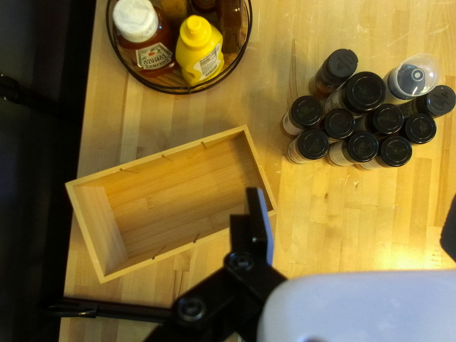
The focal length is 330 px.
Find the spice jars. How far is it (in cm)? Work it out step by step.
Pixel: (364, 92)
Endpoints: (343, 84), (366, 111)
Size in the image = √((366 - 343)² + (111 - 84)²) = 35 px
Real size ≈ 4.9 cm
Depth = focal length · real size / size in the image = 330 · 4.9 / 35 = 46.2 cm
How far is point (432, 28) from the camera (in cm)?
57.5
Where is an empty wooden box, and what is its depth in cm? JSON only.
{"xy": [157, 156], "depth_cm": 48.6}
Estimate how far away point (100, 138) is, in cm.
58.9
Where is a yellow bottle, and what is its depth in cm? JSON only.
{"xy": [199, 50], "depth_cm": 43.6}
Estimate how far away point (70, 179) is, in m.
0.84
